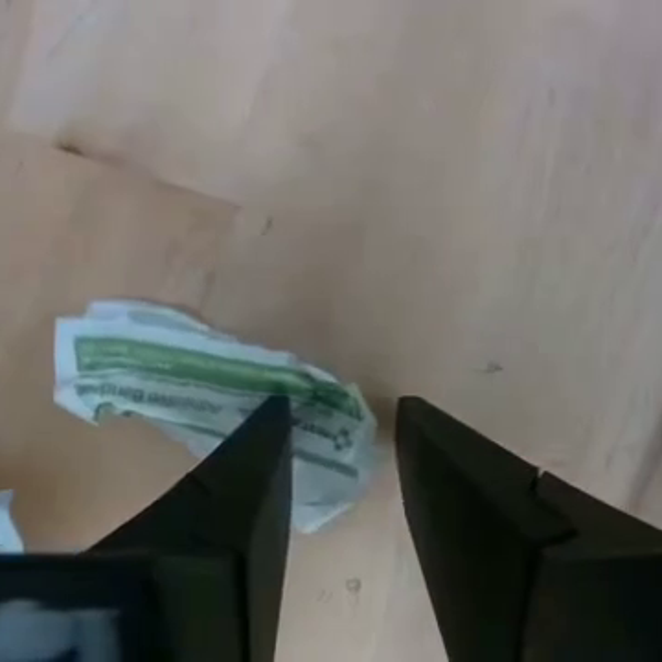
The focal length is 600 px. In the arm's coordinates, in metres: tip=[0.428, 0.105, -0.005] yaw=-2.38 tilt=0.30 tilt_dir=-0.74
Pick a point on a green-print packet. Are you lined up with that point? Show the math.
Green-print packet: at (203, 390)
Where the gripper would land: (357, 429)
Error right in the image ≈ -0.027 m
Error up in the image ≈ 0.008 m
Image right, in the arm's axes = (cos(yaw), sin(yaw)) = (cos(-2.38), sin(-2.38)) = (-0.724, -0.690)
Image up, in the arm's axes = (-sin(yaw), cos(yaw)) = (0.690, -0.724)
Move = error right · image right + error up · image up = -0.027 · (-0.724, -0.690) + 0.008 · (0.690, -0.724) = (0.025, 0.013) m
Target = tip + move = (0.428, 0.105) + (0.025, 0.013) = (0.453, 0.118) m
Length of the move = √(0.025² + 0.013²) = 0.028 m
Lined up (within 0.02 m)? 0.028 ≥ 0.02, so no
